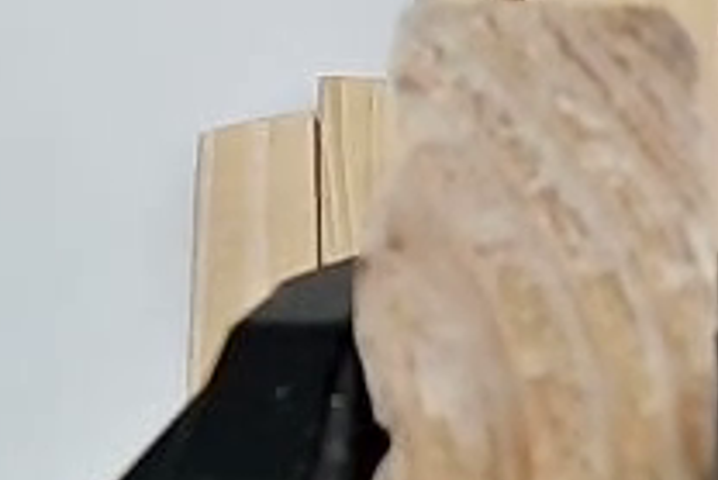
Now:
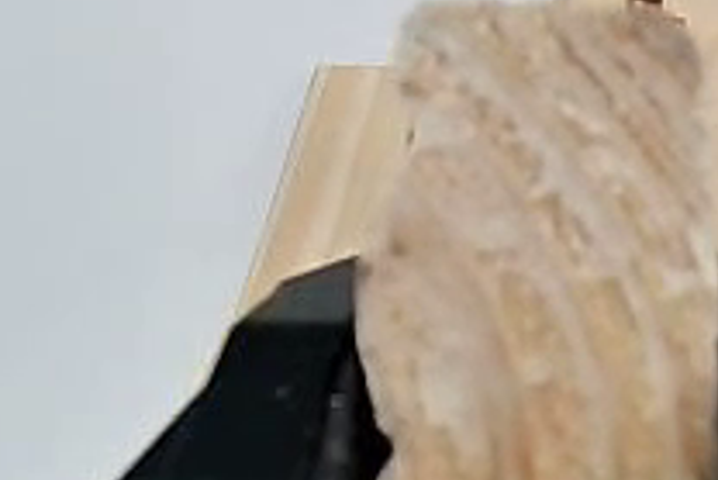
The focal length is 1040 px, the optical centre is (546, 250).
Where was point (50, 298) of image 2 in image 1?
out of view
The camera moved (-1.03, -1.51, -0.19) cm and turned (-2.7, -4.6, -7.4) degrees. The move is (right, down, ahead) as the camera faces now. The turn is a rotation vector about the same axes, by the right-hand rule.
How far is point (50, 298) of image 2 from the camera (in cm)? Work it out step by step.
In image 1: out of view, so can't triangulate
Depth by eye ≈ 32.9 cm
